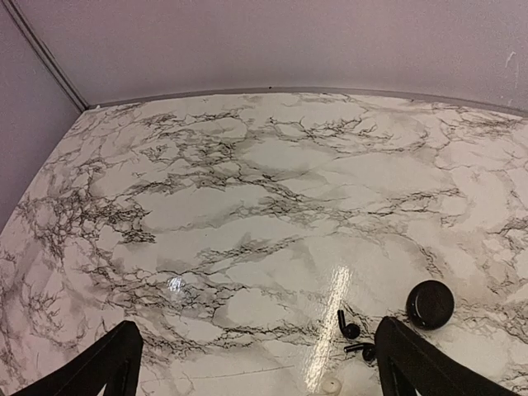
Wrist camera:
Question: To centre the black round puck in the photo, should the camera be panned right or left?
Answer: right

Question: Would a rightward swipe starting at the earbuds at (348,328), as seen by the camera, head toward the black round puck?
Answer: yes

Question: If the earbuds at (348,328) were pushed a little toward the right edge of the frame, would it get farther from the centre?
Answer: yes

